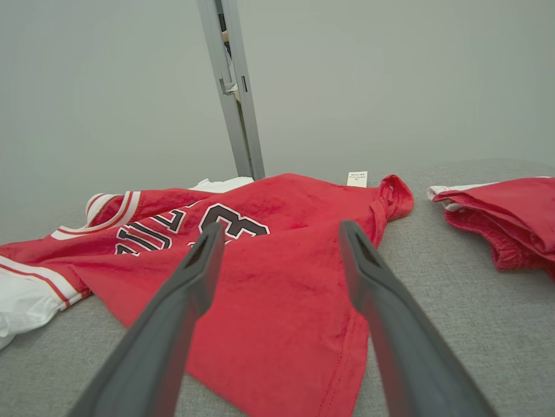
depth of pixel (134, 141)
Roughly 0.754 metres.
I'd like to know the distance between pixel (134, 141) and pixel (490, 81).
Roughly 0.878 metres.
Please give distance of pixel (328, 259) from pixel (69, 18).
Roughly 0.790 metres.
